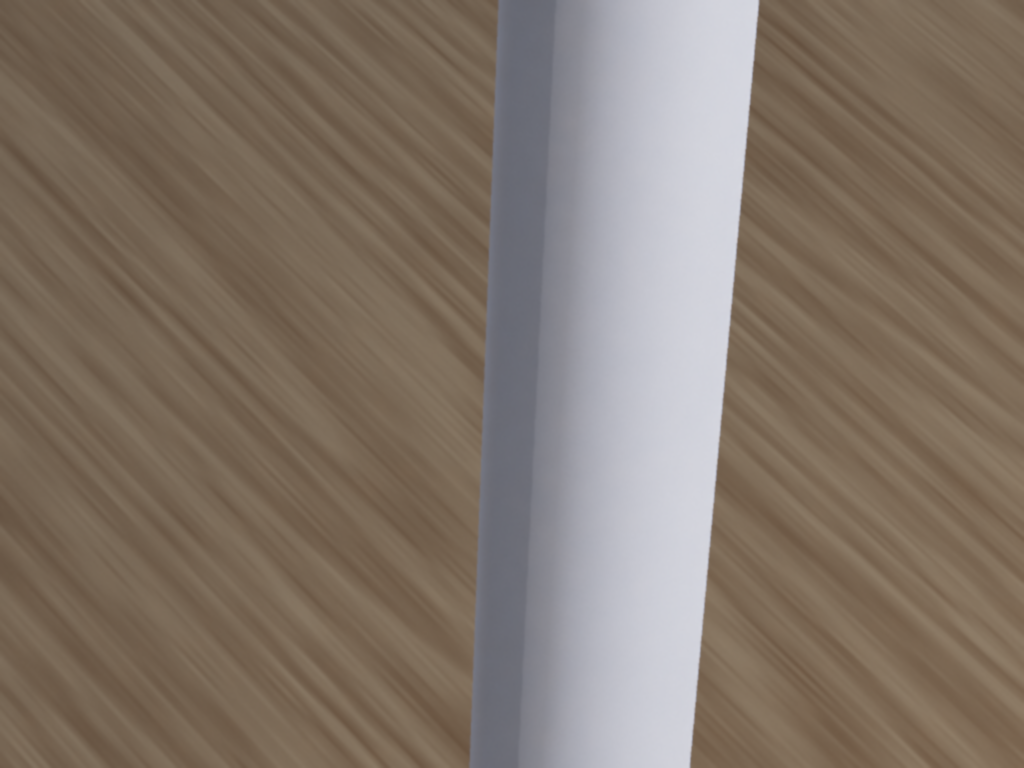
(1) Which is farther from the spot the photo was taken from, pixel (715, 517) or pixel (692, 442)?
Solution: Pixel (715, 517).
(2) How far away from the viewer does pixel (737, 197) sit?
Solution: 0.781 m.
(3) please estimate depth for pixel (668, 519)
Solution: 0.821 m.
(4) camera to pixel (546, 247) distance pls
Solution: 0.774 m.
